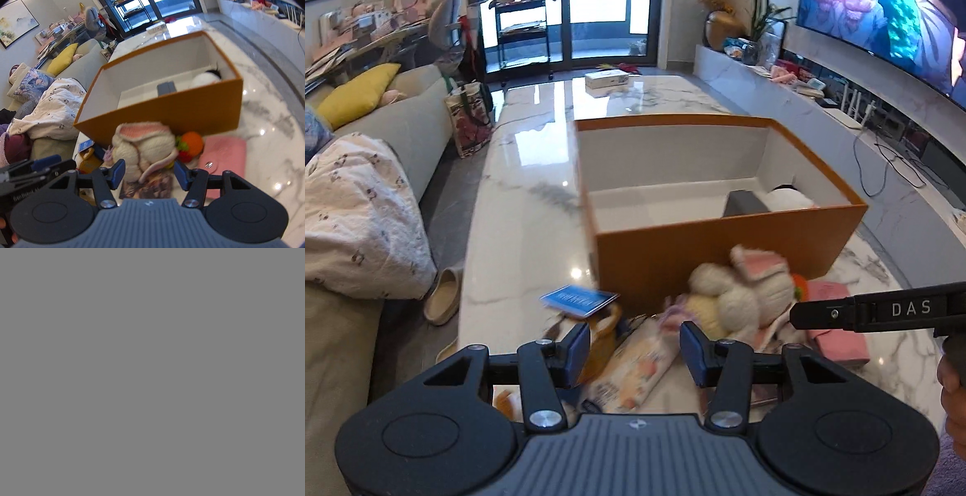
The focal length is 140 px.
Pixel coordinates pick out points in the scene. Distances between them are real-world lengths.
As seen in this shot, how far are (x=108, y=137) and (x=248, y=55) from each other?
1.261 meters

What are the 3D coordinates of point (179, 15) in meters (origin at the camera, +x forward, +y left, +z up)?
(2.071, -0.558, 2.175)

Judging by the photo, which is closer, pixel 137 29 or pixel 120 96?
pixel 120 96

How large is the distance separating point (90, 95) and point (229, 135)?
31.2 cm

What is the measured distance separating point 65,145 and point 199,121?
81.1 centimetres

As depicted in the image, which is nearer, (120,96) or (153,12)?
(120,96)

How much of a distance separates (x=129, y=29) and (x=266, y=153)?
110.99 inches

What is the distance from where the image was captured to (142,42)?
69.2cm

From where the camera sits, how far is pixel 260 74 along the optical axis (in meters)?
0.272

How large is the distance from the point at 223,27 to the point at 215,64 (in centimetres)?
170.4

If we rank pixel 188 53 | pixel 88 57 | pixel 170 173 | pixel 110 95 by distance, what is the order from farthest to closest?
pixel 88 57 > pixel 110 95 > pixel 188 53 > pixel 170 173

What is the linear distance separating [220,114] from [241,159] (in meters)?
0.080

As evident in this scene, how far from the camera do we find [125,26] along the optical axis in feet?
7.313

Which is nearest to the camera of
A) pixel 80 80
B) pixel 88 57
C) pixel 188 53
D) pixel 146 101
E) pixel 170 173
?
pixel 146 101

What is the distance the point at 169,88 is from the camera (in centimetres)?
25.6

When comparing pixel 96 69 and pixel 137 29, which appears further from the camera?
pixel 137 29

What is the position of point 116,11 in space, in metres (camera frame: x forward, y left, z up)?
(1.947, 0.646, 2.204)

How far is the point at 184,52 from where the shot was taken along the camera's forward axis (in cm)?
33.0

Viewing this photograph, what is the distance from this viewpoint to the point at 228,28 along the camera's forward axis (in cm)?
123.7

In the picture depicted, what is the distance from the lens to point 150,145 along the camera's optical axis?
20.5 cm

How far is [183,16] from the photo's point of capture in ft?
6.774

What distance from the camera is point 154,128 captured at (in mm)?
212

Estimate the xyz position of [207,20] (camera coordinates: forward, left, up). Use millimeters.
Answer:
(1578, -862, 1636)
